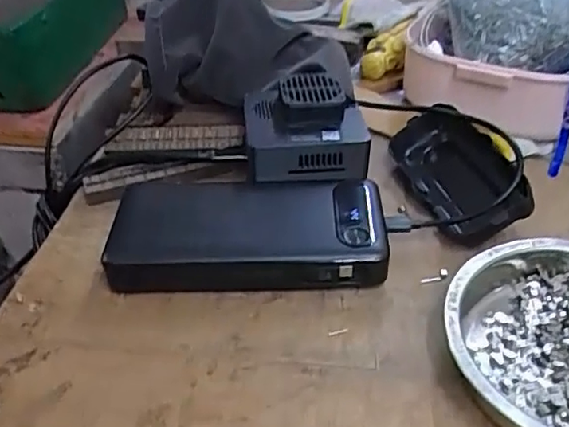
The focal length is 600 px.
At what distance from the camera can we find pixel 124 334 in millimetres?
307

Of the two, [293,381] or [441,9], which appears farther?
[441,9]

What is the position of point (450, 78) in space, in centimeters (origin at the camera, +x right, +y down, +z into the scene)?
(11.4, -9.2, 40.8)

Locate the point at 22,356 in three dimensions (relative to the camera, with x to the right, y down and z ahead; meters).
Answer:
(-0.131, 0.071, 0.297)

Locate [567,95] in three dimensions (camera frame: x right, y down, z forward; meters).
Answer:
(0.180, -0.075, 0.379)

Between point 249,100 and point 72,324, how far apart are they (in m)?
0.176

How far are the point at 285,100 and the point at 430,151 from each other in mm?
107

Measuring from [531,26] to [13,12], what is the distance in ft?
1.487

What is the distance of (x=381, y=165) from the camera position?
16.04 inches

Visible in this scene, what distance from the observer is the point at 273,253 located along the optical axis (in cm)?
31.3

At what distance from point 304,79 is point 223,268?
0.139m

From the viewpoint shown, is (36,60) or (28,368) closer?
(28,368)

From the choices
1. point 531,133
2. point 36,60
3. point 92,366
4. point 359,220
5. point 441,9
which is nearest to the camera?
point 92,366

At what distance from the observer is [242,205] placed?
342 mm

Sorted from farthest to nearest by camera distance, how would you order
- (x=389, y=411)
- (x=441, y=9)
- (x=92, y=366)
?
(x=441, y=9), (x=92, y=366), (x=389, y=411)

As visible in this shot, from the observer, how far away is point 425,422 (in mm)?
262

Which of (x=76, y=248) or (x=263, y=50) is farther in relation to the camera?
(x=263, y=50)

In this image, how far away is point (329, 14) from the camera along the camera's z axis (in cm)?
54.3

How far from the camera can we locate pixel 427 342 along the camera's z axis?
11.60 inches

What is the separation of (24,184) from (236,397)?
377 mm

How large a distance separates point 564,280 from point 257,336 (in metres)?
0.160

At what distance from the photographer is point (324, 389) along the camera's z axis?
0.910 feet

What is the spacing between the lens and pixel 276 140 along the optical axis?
357 mm
